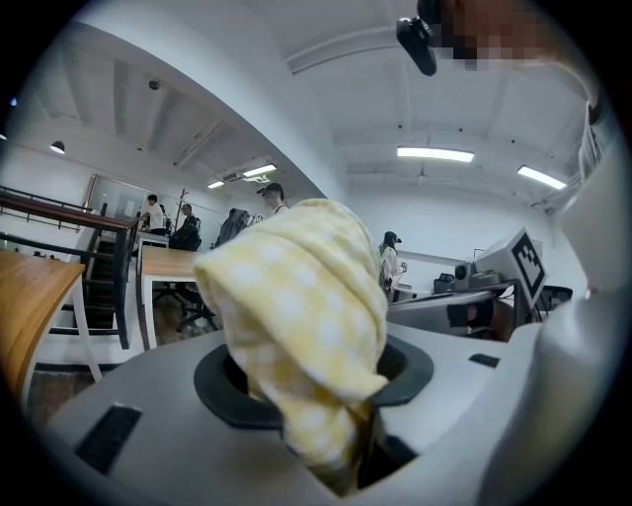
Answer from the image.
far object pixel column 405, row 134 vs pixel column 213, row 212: pixel column 213, row 212
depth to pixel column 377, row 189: 3.2m
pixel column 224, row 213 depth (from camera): 5.1m
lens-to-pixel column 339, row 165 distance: 2.7m
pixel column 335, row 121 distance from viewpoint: 2.0m
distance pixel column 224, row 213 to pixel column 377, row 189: 5.3m
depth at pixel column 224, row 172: 4.1m
